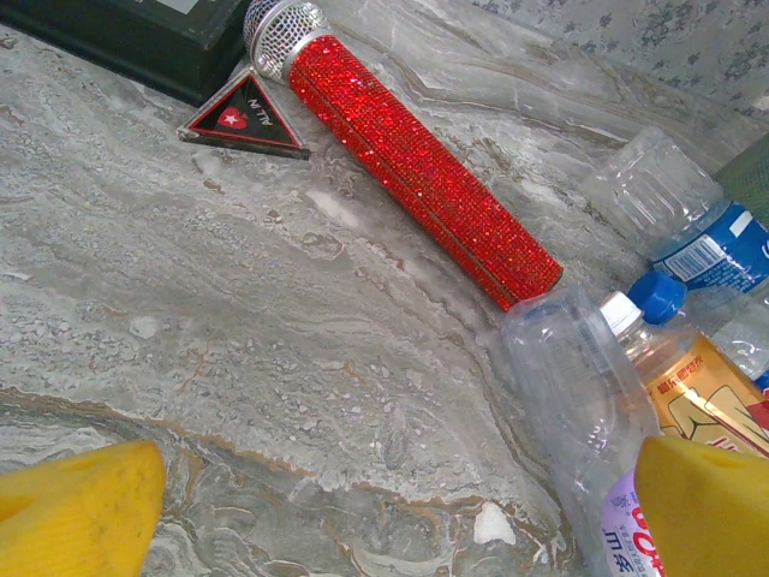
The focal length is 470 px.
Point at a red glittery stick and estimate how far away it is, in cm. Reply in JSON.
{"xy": [399, 150], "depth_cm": 25.2}
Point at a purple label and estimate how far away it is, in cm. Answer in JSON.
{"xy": [629, 547], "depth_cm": 18.7}
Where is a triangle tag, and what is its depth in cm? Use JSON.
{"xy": [242, 119], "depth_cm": 25.9}
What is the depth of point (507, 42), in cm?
40.6
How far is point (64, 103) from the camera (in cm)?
23.4
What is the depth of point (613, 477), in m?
0.197
